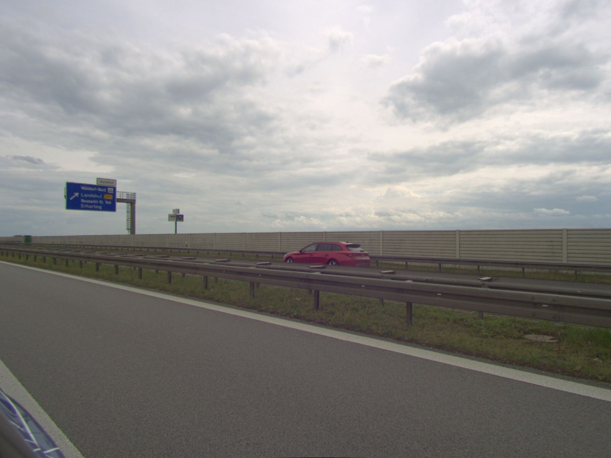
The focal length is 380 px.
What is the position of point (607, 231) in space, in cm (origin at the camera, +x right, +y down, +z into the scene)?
(1286, 8, 1565)

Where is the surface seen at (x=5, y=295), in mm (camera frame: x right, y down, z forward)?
(-7505, 1626, 9903)

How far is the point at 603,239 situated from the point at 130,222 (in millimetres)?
56850

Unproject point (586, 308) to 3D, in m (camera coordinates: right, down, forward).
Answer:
(3.14, 0.87, 4.12)

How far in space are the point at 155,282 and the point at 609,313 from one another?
1122 centimetres

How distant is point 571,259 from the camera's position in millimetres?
16565

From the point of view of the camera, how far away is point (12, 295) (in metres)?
9.87

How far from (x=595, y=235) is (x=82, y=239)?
72.5 metres

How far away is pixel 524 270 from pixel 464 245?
3.14 m

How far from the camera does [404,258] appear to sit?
574 inches

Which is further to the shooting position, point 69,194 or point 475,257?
point 69,194

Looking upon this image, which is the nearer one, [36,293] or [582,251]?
[36,293]

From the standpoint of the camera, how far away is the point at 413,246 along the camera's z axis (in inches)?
875

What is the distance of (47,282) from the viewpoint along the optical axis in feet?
41.9

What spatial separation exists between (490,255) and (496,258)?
346 millimetres

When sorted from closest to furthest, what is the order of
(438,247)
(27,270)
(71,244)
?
(27,270) → (438,247) → (71,244)

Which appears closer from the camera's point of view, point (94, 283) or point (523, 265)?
point (94, 283)

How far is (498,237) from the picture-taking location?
18.8 meters

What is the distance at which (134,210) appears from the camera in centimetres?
5648

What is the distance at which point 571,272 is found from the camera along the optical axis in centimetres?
1651

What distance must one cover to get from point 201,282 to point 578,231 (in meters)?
16.1

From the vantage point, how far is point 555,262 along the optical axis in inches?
669

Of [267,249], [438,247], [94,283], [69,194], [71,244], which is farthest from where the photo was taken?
[71,244]
